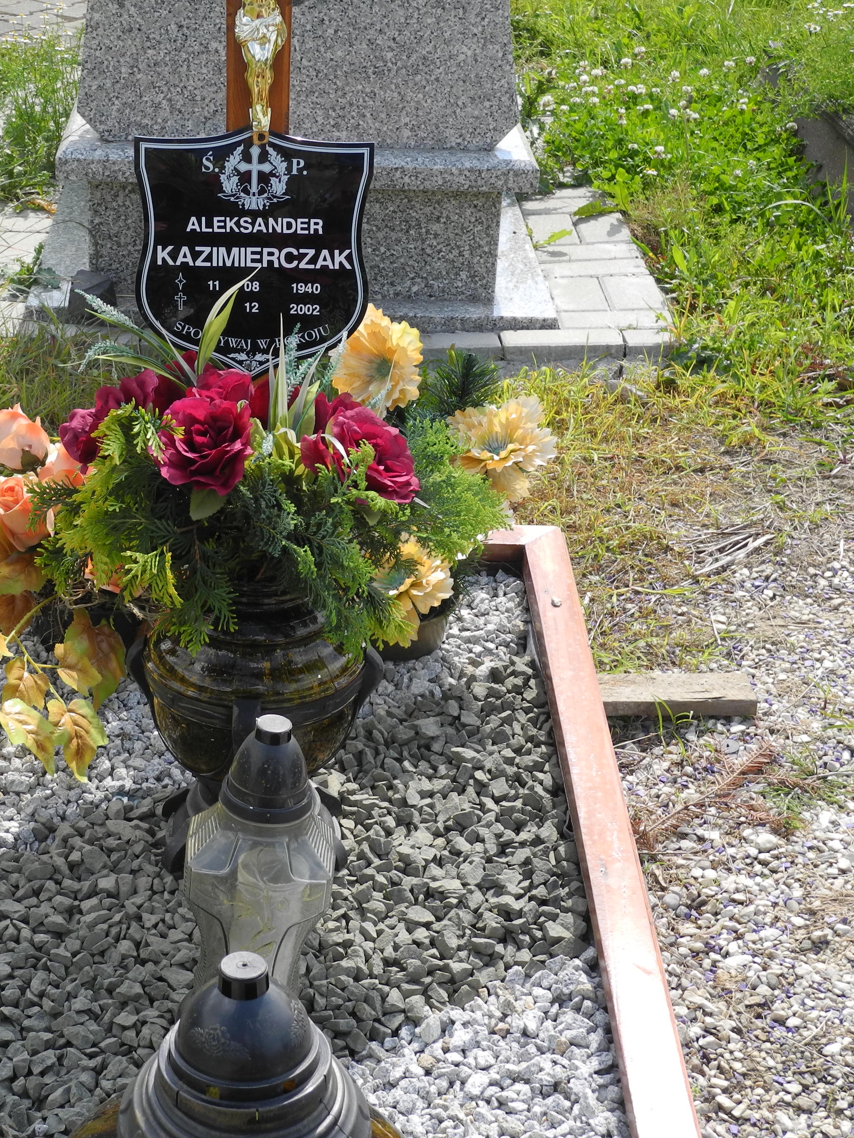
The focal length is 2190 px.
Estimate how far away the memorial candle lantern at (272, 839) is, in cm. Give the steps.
Endpoints: (289, 721), (267, 967)
Real size ≈ 21.5 cm
Size in the image = √((289 - 267)² + (967 - 721)²) = 247 px
Distance = focal length · real size / size in the image = 2190 · 21.5 / 247 = 190.6 cm
